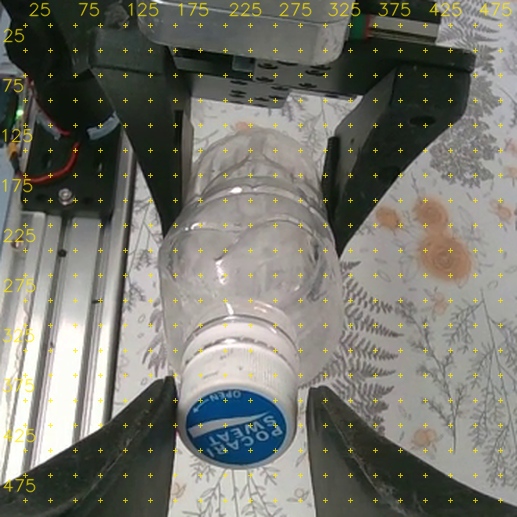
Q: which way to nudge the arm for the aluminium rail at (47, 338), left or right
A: Left
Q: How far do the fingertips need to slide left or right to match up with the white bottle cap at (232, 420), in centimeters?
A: 0.2 centimeters to the left
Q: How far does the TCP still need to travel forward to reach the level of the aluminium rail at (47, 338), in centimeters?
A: 17.3 centimeters
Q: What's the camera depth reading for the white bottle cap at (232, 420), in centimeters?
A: 14.0 centimeters
